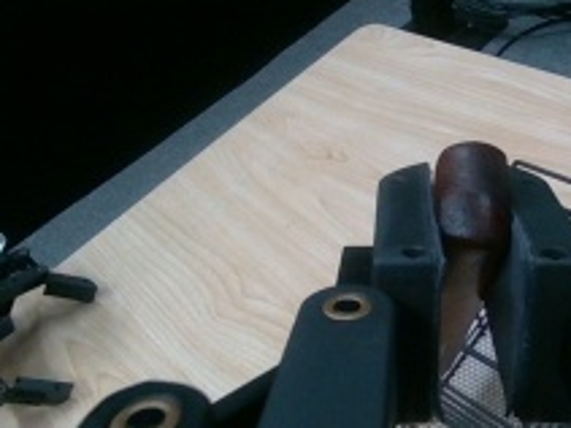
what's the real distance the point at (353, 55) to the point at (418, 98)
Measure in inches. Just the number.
5.2
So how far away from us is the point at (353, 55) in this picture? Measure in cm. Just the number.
69.1
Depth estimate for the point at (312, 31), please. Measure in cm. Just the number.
176.4
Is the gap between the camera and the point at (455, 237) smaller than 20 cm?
yes
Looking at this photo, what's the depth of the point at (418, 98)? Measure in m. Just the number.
0.593
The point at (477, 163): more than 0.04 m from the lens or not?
yes
